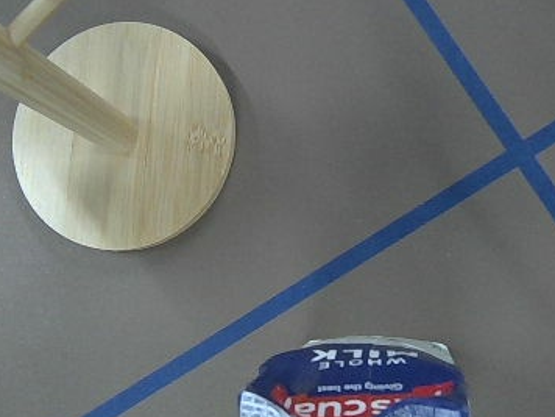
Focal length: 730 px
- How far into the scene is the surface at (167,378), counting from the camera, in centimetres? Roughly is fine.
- About 39 cm.
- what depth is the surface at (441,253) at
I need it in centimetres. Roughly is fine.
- It's about 38 cm away.
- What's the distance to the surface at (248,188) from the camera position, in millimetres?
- 399 mm, roughly.
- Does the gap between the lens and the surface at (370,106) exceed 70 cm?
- No.
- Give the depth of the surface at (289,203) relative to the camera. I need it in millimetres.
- It's 394 mm away.
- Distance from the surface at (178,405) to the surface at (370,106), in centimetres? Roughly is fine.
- I'd say 19 cm.
